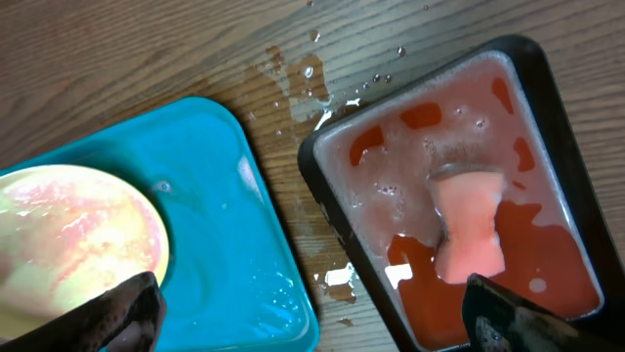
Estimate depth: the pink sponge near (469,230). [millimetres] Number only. 254
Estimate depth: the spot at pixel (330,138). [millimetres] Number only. 282
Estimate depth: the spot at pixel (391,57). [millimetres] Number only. 261
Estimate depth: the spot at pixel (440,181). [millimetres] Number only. 249
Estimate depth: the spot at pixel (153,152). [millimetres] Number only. 327
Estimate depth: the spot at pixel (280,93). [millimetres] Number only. 287
